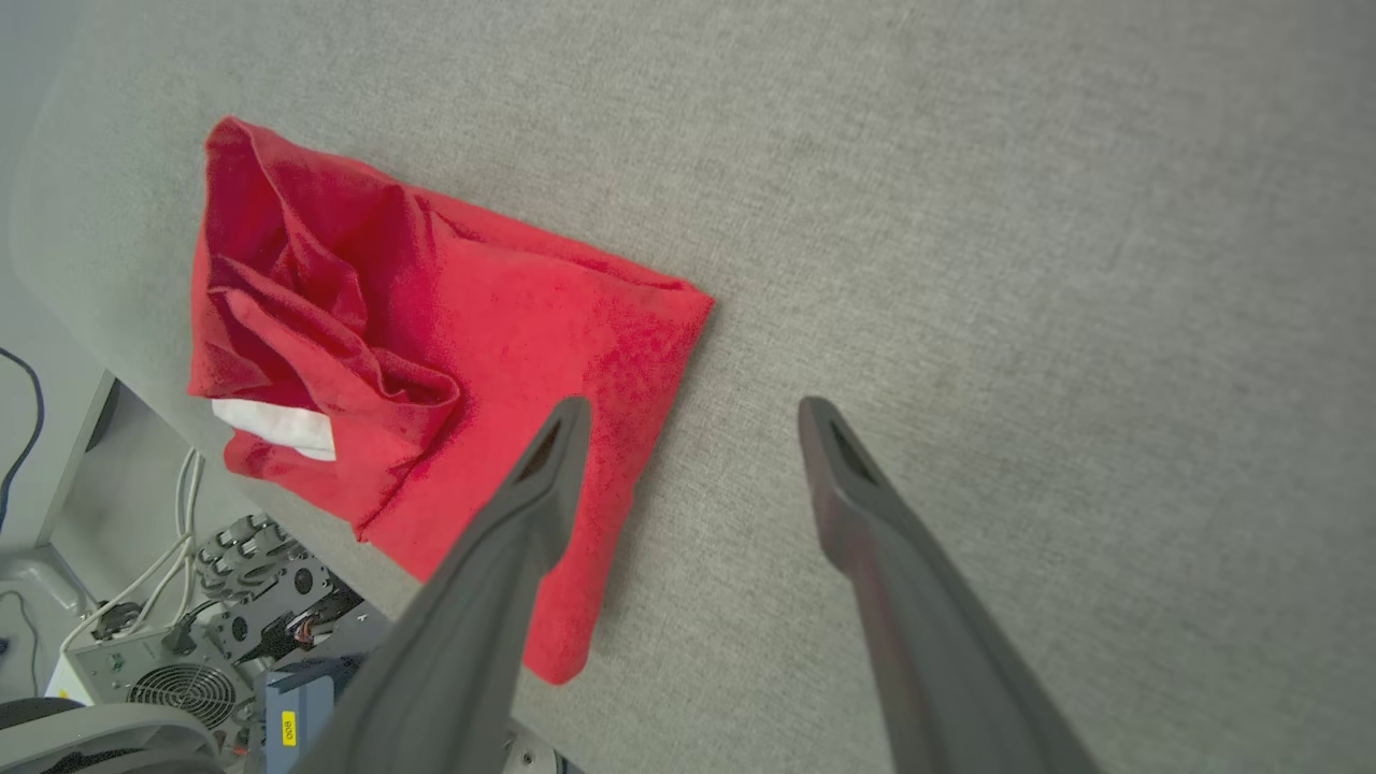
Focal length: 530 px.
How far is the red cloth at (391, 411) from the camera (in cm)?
22.1
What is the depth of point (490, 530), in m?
0.07
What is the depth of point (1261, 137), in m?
0.15
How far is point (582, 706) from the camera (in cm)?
21.0
